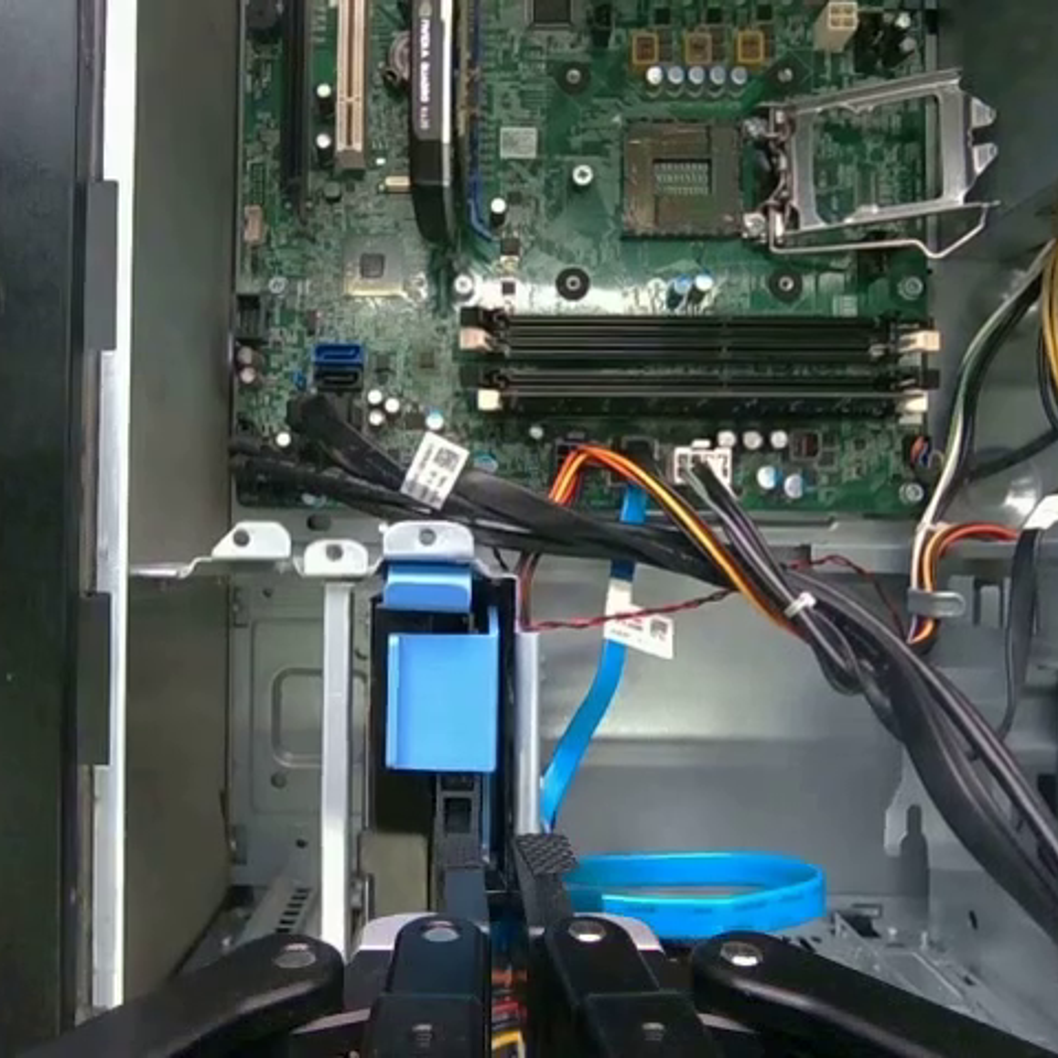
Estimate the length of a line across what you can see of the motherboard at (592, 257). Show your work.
Actual size: about 24.6 cm
Edge pixels: (239, 257), (926, 257)
Size in the image = 926 - 239 = 687 px
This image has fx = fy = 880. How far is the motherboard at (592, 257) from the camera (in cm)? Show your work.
Depth = focal length * actual size / size in the image = 880 * 24.6 / 687 = 31.5 cm
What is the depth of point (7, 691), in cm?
15.6
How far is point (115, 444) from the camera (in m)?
0.164
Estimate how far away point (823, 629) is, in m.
0.253
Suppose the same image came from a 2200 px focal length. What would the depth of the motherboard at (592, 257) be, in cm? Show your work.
Depth = focal length * actual size / size in the image = 2200 * 24.6 / 687 = 78.8 cm
